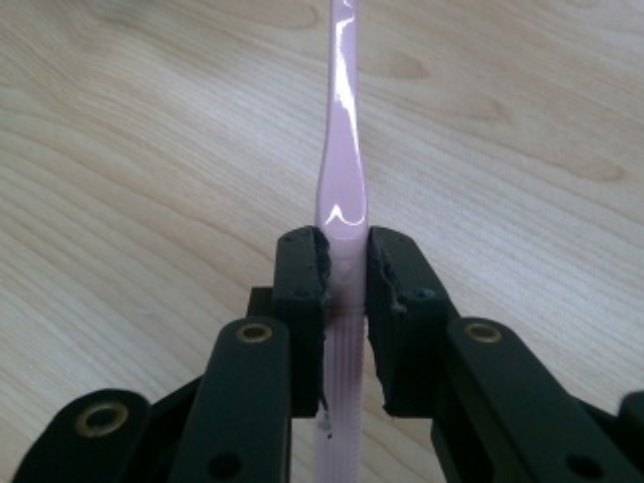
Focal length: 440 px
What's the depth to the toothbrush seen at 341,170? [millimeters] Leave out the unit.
87
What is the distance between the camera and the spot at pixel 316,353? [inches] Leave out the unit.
2.9
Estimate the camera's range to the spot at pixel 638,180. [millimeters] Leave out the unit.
166
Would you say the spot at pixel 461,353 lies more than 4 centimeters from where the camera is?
yes
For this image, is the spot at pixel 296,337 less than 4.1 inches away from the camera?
yes
